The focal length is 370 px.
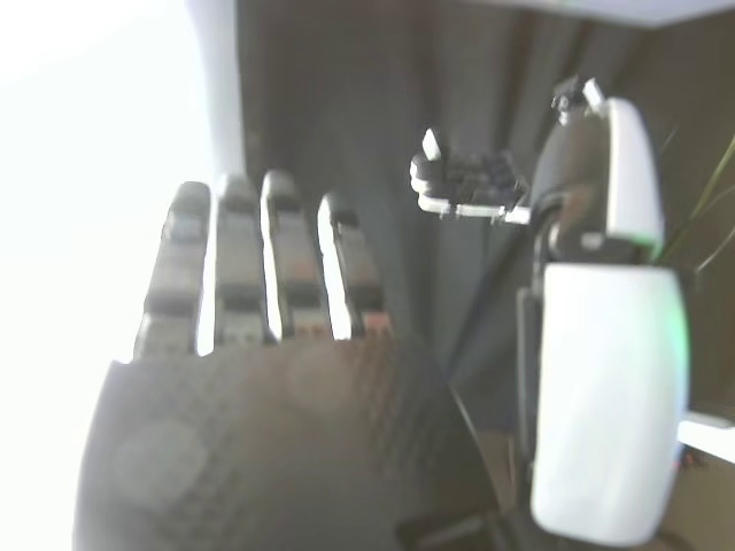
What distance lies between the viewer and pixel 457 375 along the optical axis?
3.384ft

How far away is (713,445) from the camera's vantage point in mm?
424

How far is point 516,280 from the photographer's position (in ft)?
2.89

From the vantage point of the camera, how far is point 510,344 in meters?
0.96

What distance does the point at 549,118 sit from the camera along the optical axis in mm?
726
